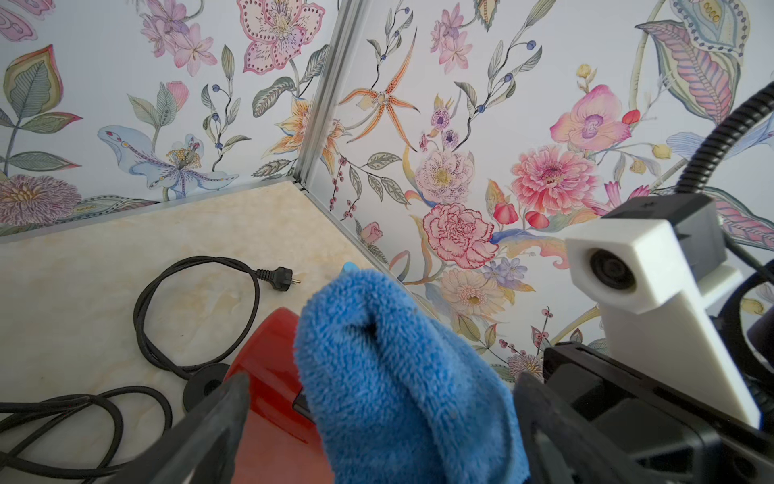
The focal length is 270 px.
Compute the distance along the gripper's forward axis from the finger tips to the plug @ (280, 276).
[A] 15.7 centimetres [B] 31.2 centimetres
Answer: B
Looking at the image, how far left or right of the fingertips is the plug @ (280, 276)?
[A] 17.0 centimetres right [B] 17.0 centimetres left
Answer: B
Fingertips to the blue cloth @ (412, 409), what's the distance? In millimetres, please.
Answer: 14 millimetres.
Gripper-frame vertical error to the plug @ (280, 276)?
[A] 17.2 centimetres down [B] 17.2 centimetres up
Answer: A
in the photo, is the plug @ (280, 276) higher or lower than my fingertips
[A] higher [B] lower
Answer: A
